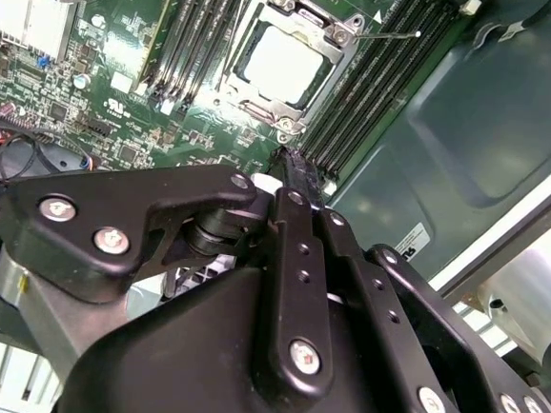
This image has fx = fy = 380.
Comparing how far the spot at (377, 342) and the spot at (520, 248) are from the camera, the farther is the spot at (520, 248).
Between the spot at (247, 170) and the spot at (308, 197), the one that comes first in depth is the spot at (308, 197).
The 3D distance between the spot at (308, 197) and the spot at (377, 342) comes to 68 millimetres.
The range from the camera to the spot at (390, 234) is 228 millimetres.
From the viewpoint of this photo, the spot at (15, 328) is 79 millimetres away.
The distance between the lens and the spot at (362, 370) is 80 millimetres.
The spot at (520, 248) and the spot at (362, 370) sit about 109 millimetres from each other.
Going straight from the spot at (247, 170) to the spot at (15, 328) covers 237 millimetres.
